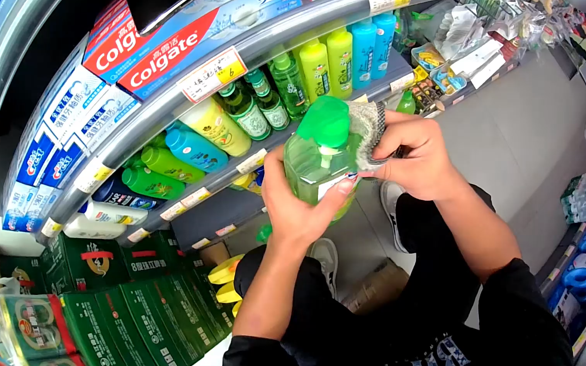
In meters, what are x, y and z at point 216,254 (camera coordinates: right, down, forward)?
(-0.315, 0.295, 0.907)

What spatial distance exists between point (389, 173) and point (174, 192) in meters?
0.445

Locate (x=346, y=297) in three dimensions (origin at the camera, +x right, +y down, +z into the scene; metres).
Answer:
(0.186, 0.404, 0.751)

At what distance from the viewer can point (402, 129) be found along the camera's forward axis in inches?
8.05

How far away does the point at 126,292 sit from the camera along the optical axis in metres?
0.424

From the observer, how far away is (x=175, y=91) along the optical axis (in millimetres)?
224

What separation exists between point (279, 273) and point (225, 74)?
256mm

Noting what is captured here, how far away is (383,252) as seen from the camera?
31.43 inches

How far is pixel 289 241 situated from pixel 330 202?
7.9cm

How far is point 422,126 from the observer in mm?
202

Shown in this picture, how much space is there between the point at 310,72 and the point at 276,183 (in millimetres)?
198

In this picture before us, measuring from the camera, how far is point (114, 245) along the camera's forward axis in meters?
0.537

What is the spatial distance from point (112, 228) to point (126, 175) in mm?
203

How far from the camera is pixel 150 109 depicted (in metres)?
0.226

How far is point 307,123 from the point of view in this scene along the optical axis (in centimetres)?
19.0

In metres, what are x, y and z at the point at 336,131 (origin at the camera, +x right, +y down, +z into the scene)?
(0.039, -0.047, 0.209)

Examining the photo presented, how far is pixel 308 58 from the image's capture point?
0.323m
